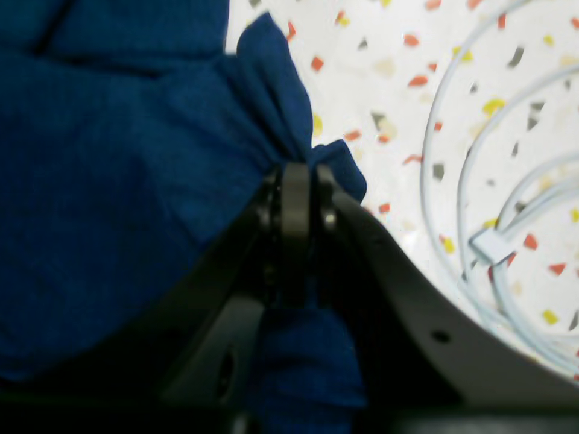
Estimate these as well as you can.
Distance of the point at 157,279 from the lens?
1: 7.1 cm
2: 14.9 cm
2
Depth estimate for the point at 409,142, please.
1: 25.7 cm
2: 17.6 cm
2
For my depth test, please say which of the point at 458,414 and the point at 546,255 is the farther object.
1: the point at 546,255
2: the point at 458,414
1
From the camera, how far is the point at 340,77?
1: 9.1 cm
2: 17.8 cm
2
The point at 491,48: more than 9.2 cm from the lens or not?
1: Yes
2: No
1
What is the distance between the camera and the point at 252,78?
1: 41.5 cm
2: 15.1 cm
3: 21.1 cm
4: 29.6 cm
2
